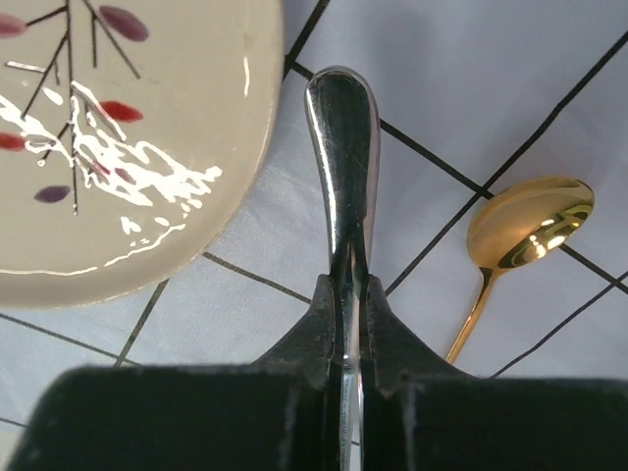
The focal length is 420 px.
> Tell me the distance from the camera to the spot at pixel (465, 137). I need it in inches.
5.6
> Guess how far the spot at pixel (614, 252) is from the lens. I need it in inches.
6.4
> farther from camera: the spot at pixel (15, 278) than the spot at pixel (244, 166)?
Yes.
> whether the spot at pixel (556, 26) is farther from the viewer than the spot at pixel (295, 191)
No.
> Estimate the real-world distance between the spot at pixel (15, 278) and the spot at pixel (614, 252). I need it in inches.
9.6
